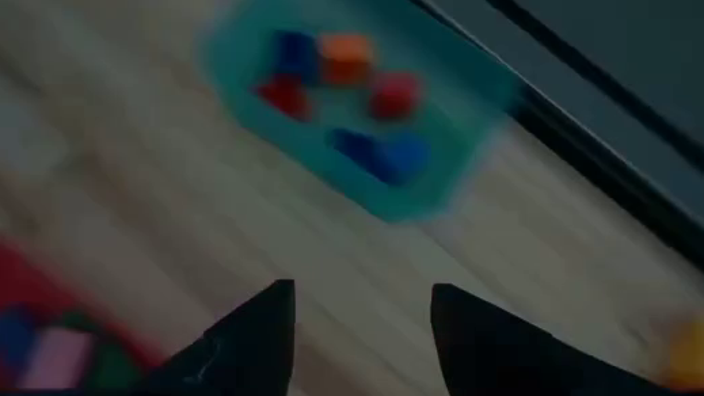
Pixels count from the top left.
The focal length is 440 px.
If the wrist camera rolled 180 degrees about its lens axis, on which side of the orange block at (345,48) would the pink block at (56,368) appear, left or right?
right
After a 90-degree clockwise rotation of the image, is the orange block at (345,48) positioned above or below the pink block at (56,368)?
below
